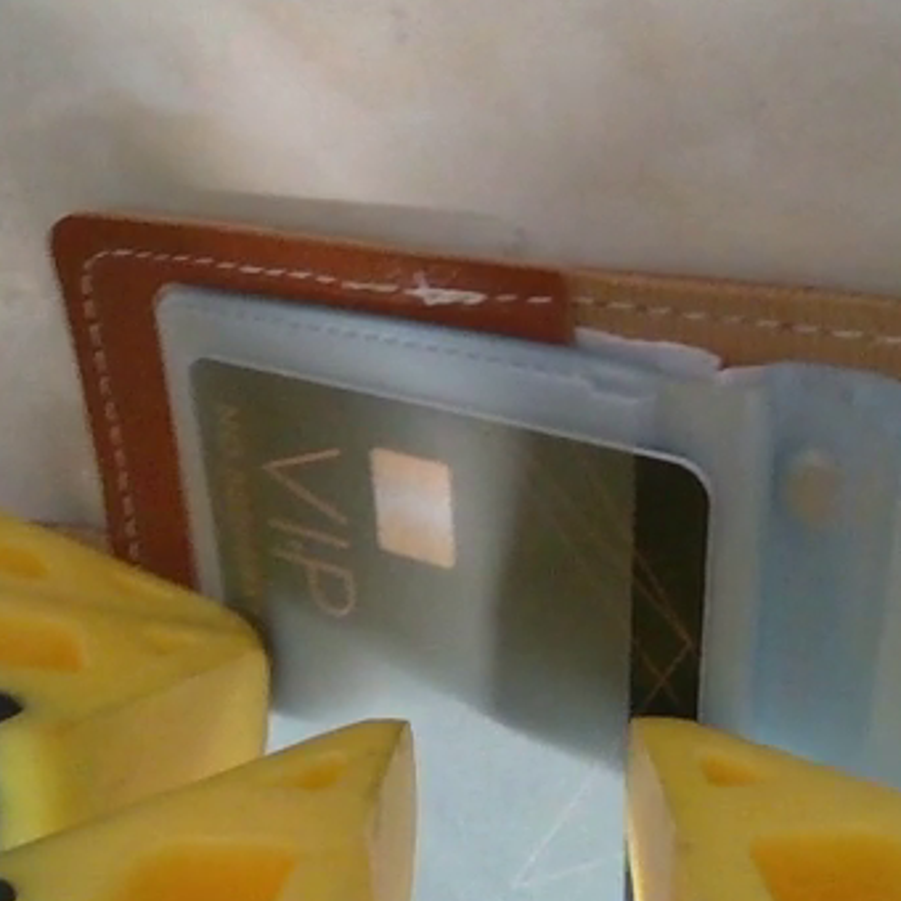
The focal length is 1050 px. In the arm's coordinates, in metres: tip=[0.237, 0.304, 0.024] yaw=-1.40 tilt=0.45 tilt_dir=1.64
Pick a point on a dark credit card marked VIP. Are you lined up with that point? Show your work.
Dark credit card marked VIP: pixel (425, 523)
Going straight down, the gripper lands at: (545, 735)
Error right in the picture ≈ -0.013 m
Error up in the picture ≈ 0.019 m
Picture right, in the arm's axes = (cos(yaw), sin(yaw)) = (cos(-1.40), sin(-1.40)) = (0.170, -0.985)
Picture up, in the arm's axes = (-sin(yaw), cos(yaw)) = (0.985, 0.170)
Move = error right · picture right + error up · picture up = -0.013 · (0.170, -0.985) + 0.019 · (0.985, 0.170) = (0.017, 0.016) m
Target = tip + move = (0.237, 0.304) + (0.017, 0.016) = (0.254, 0.320) m
Distance to move = √(0.017² + 0.016²) = 0.023 m
Lined up (within 0.02 m)? 0.023 ≥ 0.02, so no
